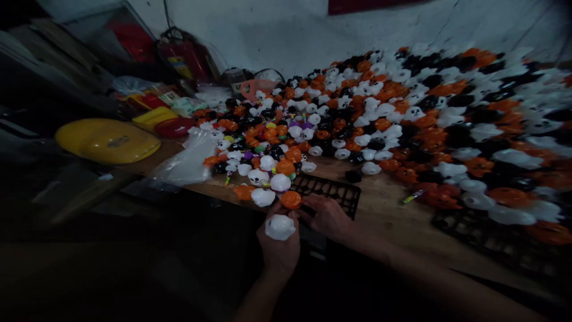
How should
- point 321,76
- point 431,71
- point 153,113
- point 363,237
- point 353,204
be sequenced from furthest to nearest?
1. point 153,113
2. point 321,76
3. point 431,71
4. point 353,204
5. point 363,237

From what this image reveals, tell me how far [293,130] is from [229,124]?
21.2cm

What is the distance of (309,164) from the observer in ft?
1.207

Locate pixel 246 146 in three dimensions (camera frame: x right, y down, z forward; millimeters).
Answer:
(-135, -59, 447)

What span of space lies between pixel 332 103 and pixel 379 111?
0.132 metres

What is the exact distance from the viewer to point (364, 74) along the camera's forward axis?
419 mm

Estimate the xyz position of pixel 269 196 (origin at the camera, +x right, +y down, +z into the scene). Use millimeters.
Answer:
(-34, 84, 243)

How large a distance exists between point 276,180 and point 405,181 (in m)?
0.300

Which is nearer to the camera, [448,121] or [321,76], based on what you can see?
[448,121]

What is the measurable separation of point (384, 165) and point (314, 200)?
0.727 feet

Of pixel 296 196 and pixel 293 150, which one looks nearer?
pixel 296 196

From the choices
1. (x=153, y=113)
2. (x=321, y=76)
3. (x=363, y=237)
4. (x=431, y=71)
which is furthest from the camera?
(x=153, y=113)

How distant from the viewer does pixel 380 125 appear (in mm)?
372

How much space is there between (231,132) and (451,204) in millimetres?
596

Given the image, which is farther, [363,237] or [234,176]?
[234,176]

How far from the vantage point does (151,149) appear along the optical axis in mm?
488

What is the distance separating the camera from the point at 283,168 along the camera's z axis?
0.270m

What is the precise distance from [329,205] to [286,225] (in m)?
0.093

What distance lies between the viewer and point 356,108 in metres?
0.411

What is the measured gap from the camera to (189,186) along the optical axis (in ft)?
1.293

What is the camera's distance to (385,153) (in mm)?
358

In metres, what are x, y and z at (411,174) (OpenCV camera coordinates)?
(0.272, 0.041, 0.311)

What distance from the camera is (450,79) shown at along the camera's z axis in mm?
342
